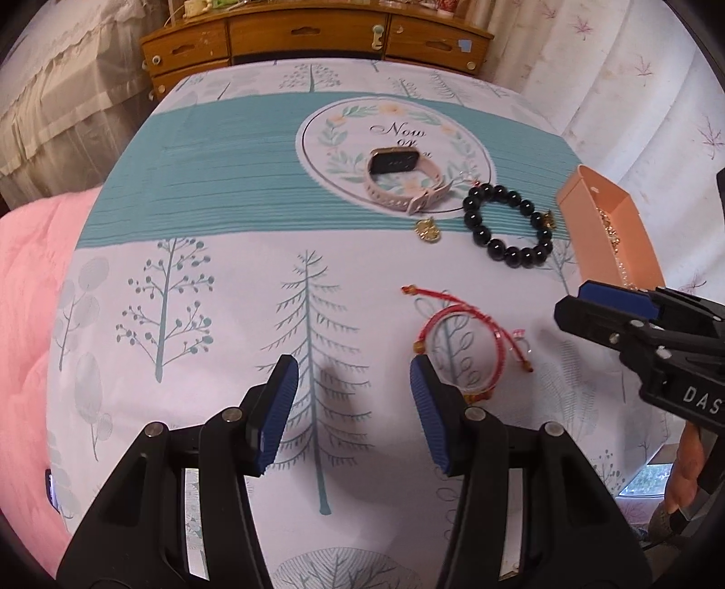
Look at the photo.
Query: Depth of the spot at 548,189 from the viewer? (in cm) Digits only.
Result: 25.2
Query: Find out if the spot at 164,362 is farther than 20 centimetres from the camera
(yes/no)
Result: No
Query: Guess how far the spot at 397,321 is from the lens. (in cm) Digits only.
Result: 16.8
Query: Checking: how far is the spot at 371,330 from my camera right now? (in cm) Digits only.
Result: 16.4
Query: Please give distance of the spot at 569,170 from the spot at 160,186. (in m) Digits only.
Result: 0.502
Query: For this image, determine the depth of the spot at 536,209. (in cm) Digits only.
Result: 23.2
